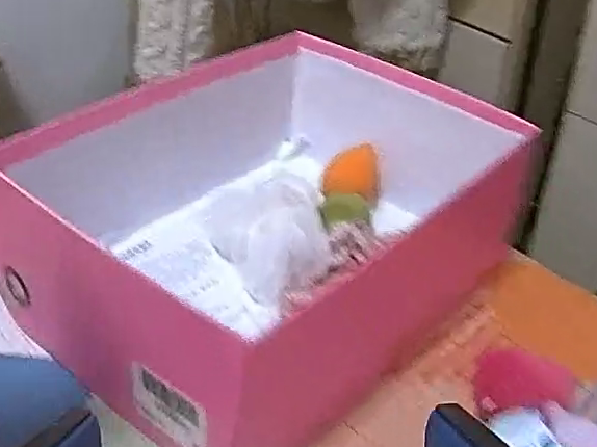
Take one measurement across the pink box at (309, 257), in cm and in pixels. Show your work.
Real size ~ 23.7 cm
Opposite edges: (137, 89), (409, 354)
Size in pixels = sqrt((409 - 137)**2 + (354 - 89)**2) = 380 px
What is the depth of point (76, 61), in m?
1.72
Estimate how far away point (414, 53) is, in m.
1.39
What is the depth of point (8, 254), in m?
0.42
